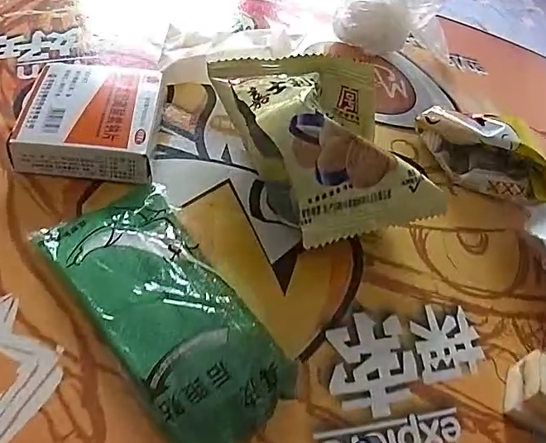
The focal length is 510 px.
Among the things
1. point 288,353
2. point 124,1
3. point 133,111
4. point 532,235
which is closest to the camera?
point 288,353

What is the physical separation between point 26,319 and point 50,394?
2.5cm

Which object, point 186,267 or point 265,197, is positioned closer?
point 186,267

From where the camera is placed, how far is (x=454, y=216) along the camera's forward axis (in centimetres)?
21.5

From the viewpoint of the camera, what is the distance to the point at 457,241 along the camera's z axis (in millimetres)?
206

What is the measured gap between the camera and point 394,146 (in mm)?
231

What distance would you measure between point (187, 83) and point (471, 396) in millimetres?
172

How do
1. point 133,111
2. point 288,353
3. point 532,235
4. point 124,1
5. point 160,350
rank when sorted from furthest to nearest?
point 124,1 > point 532,235 > point 133,111 > point 288,353 > point 160,350

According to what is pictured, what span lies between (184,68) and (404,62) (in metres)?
0.140

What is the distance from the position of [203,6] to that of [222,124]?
10.2 centimetres

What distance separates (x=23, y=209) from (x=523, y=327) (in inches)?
7.78

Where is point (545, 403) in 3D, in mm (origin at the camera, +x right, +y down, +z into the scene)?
(99, 57, 151)

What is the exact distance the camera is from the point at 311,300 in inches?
6.61

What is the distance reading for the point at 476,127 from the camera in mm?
215

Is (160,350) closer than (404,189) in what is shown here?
Yes

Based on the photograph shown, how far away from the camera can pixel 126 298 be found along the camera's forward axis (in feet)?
0.461

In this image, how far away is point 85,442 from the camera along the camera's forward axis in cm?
12.0

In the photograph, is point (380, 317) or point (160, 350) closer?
point (160, 350)

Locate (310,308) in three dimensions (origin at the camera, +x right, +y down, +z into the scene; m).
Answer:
(0.013, 0.028, 0.166)

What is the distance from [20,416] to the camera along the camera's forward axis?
119 mm

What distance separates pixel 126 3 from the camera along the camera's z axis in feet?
0.838

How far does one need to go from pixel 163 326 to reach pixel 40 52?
15.6 centimetres

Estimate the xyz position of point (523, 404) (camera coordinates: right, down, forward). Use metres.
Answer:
(0.092, 0.058, 0.156)
